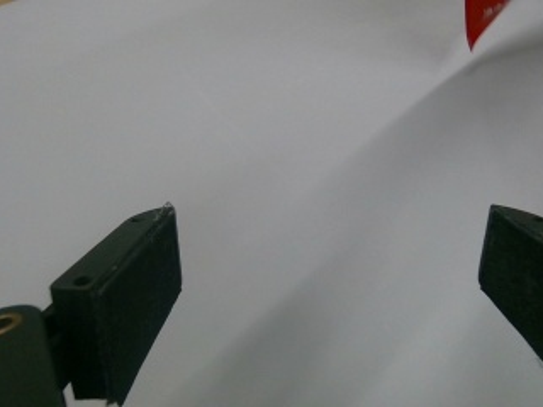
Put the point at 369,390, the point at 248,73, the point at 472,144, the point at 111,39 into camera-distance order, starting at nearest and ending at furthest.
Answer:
1. the point at 369,390
2. the point at 472,144
3. the point at 248,73
4. the point at 111,39

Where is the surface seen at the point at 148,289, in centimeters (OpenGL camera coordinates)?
(-2.7, -1.9, -8.3)

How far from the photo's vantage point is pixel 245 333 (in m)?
0.147

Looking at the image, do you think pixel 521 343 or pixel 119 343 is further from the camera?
pixel 521 343

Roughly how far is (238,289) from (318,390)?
5.1cm

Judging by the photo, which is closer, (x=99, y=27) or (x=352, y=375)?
(x=352, y=375)

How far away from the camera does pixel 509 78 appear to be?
0.232 metres

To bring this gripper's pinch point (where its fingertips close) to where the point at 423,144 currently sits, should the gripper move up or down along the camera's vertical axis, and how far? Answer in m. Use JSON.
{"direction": "up", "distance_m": 0.039}

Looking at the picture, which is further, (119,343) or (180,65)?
(180,65)

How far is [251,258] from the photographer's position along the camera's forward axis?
167mm

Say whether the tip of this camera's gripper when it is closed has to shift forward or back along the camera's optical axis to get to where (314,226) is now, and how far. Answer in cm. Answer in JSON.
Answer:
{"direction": "forward", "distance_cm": 6.3}

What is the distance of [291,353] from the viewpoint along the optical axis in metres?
0.141

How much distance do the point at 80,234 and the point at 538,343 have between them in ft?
0.597

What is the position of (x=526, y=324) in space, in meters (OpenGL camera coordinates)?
(0.058, -0.028, -0.081)

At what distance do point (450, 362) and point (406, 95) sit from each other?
0.521 feet

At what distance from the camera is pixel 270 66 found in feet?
0.827

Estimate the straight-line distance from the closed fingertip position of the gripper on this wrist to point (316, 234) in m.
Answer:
0.061

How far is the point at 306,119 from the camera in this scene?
21.9cm

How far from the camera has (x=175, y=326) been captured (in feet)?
0.494

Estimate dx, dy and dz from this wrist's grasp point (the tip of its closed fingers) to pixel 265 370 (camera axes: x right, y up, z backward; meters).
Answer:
(-0.018, -0.057, -0.026)

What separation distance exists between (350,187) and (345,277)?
50mm

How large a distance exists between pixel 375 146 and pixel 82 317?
174 millimetres

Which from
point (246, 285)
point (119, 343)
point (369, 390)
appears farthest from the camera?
point (246, 285)

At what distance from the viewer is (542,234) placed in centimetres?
7.6

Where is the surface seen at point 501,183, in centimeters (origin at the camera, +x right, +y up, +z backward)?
(11.9, 1.0, -18.3)

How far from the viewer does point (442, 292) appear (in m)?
0.152
